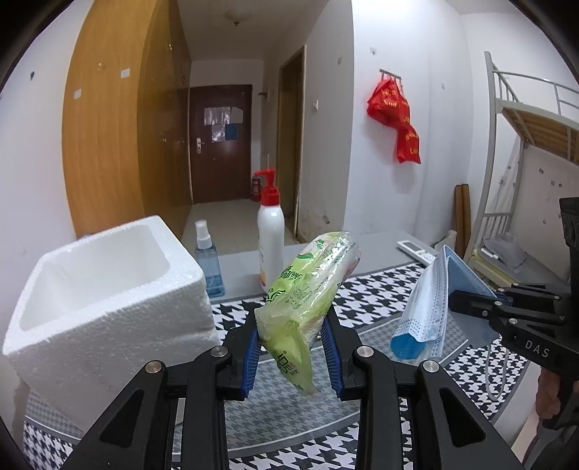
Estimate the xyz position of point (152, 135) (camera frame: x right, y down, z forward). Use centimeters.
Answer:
(-98.0, -81.6, 118.7)

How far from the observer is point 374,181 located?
1.399m

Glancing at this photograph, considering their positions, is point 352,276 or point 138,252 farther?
point 352,276

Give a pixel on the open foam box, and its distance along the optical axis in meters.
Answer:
(101, 289), 0.197 meters

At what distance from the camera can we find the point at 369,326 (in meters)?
0.306

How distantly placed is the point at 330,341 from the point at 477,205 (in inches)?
102.00

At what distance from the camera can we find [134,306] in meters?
0.103

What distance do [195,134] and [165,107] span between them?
68.32 inches

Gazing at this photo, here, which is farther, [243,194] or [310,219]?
[243,194]

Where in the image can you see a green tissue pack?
[304, 300]

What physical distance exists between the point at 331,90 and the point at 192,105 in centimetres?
267.2

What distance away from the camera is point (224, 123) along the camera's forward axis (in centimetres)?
308.4

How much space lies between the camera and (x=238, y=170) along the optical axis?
3.535 m

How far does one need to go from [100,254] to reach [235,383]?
237 millimetres

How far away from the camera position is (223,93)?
2.827 metres

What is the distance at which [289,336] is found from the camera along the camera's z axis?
0.296ft

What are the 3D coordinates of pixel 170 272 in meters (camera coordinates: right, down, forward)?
(-0.080, 0.014, 0.133)

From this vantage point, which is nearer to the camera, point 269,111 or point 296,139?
point 296,139

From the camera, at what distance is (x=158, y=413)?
0.045 meters
